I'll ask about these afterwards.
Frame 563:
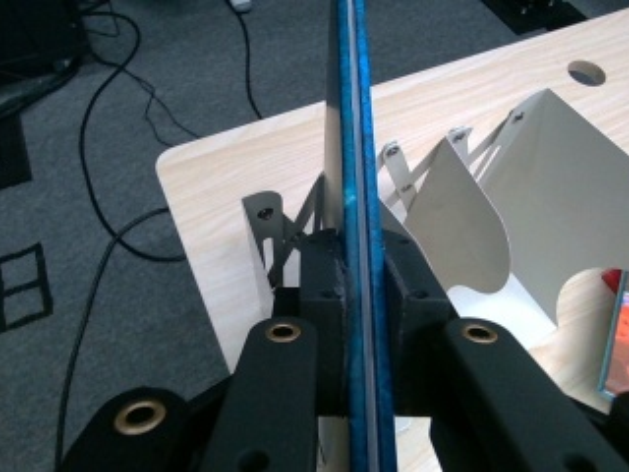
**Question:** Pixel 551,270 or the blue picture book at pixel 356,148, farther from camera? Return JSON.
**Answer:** {"estimate": "pixel 551,270"}

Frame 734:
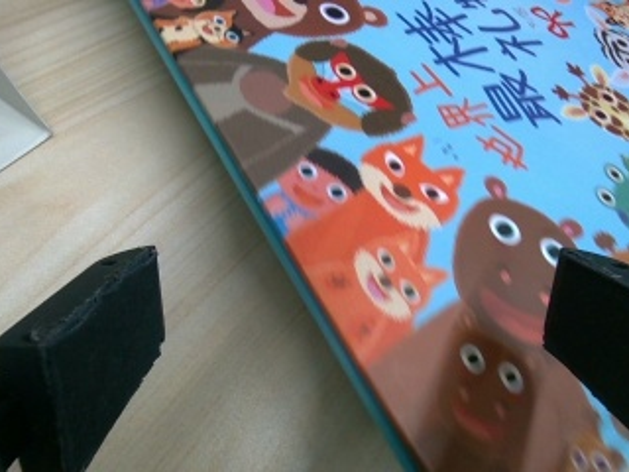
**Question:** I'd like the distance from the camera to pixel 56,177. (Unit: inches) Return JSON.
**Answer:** {"estimate_in": 5.4}

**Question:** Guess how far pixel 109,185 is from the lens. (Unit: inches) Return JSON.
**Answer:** {"estimate_in": 5.5}

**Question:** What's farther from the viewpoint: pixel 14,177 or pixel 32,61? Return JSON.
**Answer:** {"estimate": "pixel 32,61"}

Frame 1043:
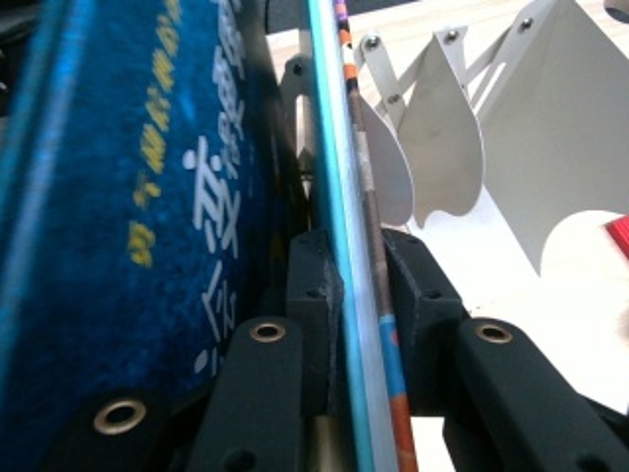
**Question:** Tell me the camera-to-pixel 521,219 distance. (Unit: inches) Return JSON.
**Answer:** {"estimate_in": 14.2}

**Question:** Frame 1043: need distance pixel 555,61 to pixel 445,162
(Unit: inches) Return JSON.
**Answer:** {"estimate_in": 3.6}

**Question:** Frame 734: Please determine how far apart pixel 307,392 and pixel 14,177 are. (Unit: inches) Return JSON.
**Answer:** {"estimate_in": 4.4}

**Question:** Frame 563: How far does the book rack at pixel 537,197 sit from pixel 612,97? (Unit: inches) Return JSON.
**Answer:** {"estimate_in": 12.5}

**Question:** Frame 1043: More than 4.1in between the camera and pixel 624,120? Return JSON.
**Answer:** {"estimate": true}

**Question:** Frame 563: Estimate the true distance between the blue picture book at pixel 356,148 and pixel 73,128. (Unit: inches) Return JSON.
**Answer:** {"estimate_in": 56.4}

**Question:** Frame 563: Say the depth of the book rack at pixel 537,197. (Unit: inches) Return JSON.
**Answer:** {"estimate_in": 13.3}

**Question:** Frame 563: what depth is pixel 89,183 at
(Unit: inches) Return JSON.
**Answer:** {"estimate_in": 47.1}

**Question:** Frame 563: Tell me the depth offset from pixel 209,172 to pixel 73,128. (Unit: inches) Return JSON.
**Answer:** {"estimate_in": 33.0}

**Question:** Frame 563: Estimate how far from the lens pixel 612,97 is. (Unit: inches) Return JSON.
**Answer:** {"estimate_in": 21.1}

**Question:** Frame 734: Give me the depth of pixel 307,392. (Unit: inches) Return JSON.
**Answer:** {"estimate_in": 4.9}

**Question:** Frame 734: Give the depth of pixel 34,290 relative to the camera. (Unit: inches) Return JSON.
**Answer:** {"estimate_in": 4.7}

